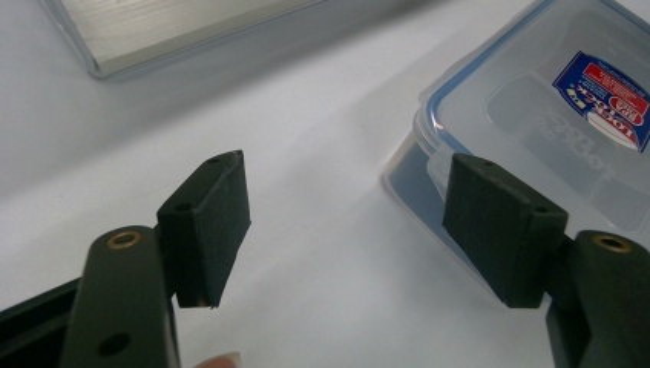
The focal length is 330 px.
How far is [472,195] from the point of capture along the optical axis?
0.093 meters

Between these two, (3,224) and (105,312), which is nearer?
(105,312)

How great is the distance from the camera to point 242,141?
0.195 metres

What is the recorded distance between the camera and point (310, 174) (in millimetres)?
195

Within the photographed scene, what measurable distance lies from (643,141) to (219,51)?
0.239 meters

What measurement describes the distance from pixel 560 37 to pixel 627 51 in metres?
0.043

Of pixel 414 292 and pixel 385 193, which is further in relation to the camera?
pixel 385 193

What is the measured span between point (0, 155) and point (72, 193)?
0.040m

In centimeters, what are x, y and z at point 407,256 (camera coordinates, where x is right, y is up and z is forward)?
(4.6, -4.0, 18.5)

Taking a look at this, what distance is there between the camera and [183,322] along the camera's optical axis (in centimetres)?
14.8

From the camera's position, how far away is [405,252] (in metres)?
0.186

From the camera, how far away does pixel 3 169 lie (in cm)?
16.0

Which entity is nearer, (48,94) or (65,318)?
(65,318)

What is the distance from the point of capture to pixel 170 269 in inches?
3.05

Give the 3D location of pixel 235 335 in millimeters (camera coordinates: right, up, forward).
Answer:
(-41, -68, 150)

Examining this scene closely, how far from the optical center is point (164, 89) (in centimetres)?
19.8

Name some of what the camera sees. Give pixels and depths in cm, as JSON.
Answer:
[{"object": "printed paper-like label", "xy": [606, 98], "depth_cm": 16.6}]

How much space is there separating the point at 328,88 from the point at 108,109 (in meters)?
0.133
